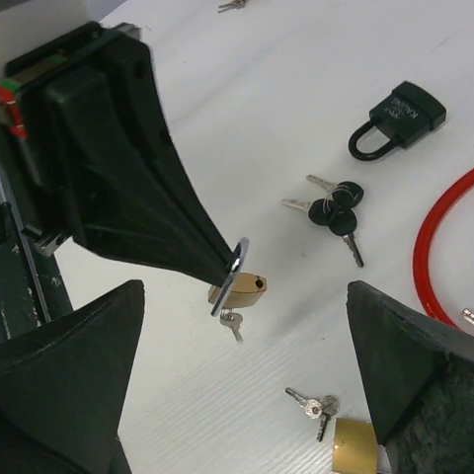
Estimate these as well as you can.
[INFO] the black padlock at (409, 113) grip opening: 52 millimetres
[INFO] the key at (344, 224) vs the brass padlock at (249, 288) farther: The key
[INFO] range to the black padlock at (409, 113): 363 millimetres
